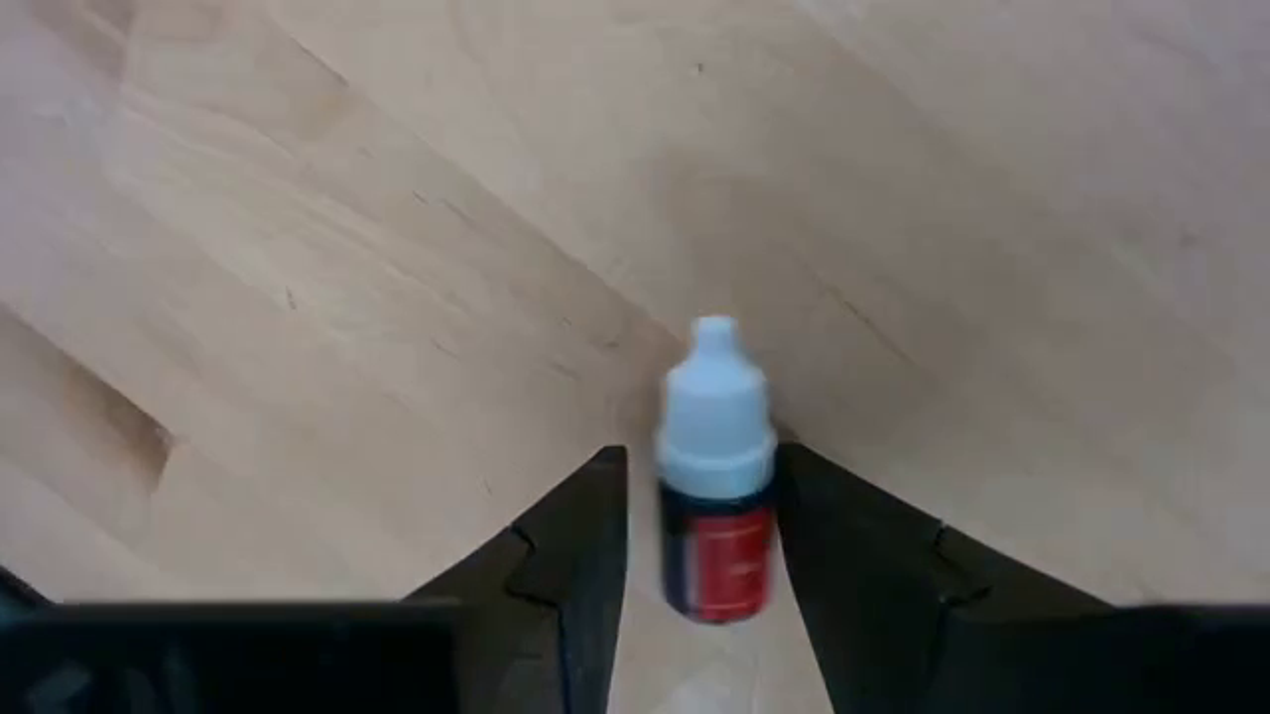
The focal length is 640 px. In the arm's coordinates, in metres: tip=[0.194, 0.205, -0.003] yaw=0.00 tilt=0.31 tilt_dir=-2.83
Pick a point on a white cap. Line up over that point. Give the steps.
White cap: pixel (709, 405)
Where the gripper would land: (699, 467)
Offset right in the image ≈ 0.003 m
Offset up in the image ≈ 0.019 m
Image right, in the arm's axes = (cos(yaw), sin(yaw)) = (cos(0.00), sin(0.00)) = (1.000, 0.000)
Image up, in the arm's axes = (-sin(yaw), cos(yaw)) = (0.000, 1.000)
Move = offset right · image right + offset up · image up = 0.003 · (1.000, 0.000) + 0.019 · (0.000, 1.000) = (0.003, 0.019) m
Goal = tip + move = (0.194, 0.205) + (0.003, 0.019) = (0.197, 0.224) m
Distance to move = √(0.003² + 0.019²) = 0.019 m
Lined up before moving (within 0.02 m)? 0.019 < 0.02, so yes
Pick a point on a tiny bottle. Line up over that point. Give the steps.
Tiny bottle: pixel (709, 502)
Where the gripper would land: (699, 467)
Offset right in the image ≈ 0.004 m
Offset up in the image ≈ 0.005 m, ignoring height (the point only appears below the landing spot because of the viewpoint)
Image right, in the arm's axes = (cos(yaw), sin(yaw)) = (cos(0.00), sin(0.00)) = (1.000, 0.000)
Image up, in the arm's axes = (-sin(yaw), cos(yaw)) = (0.000, 1.000)
Move = offset right · image right + offset up · image up = 0.004 · (1.000, 0.000) + 0.005 · (0.000, 1.000) = (0.004, 0.005) m
Goal = tip + move = (0.194, 0.205) + (0.004, 0.005) = (0.198, 0.210) m
Distance to move = √(0.004² + 0.005²) = 0.006 m
Lined up before moving (within 0.02 m)? 0.006 < 0.02, so yes
